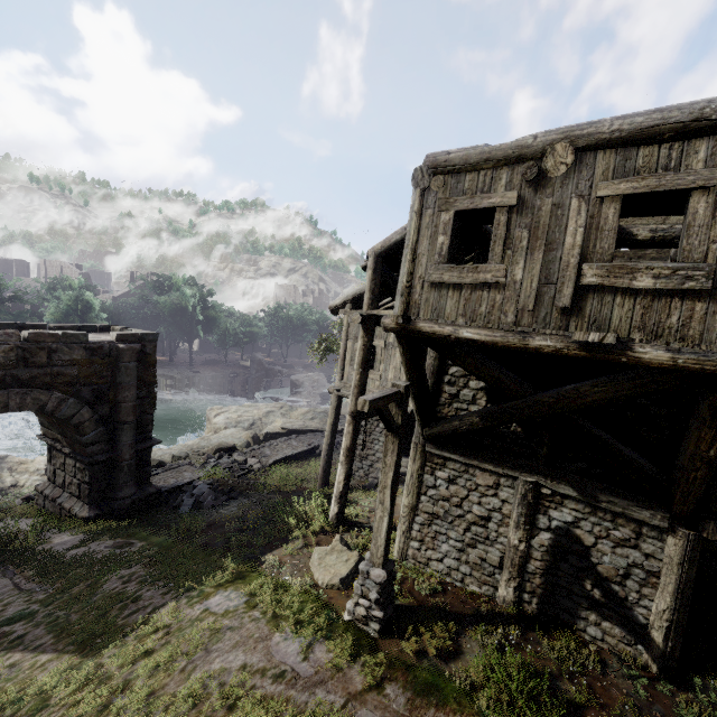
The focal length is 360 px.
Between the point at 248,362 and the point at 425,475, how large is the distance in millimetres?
56930

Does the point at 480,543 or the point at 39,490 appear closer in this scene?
the point at 480,543

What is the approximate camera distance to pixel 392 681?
18.5 feet

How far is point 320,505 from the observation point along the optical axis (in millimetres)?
11203

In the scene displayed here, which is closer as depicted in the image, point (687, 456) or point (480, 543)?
point (687, 456)

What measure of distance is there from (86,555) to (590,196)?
12.7 meters

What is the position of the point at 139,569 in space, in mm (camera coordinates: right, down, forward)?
(-4997, 4818, 8180)

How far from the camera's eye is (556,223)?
5.30m

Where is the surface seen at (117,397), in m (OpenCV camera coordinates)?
(-7.46, 1.19, 11.08)

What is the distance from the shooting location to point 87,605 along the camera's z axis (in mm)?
7055

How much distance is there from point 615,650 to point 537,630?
1.33 meters

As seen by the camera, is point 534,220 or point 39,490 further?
point 39,490

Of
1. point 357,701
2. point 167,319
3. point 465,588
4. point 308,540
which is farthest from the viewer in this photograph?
point 167,319

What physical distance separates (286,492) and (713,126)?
1427cm

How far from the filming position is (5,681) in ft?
17.7

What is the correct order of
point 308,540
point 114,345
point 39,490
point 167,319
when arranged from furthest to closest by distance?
point 167,319
point 39,490
point 114,345
point 308,540

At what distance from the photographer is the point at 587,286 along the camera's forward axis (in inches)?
199

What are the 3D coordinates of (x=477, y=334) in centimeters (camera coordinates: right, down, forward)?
(194, -39, 582)

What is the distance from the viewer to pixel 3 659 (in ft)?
19.0

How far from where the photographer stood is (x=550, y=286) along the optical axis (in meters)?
5.32

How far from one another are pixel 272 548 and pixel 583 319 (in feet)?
29.5

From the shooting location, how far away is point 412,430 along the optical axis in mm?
17188

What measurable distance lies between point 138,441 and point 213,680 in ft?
28.4
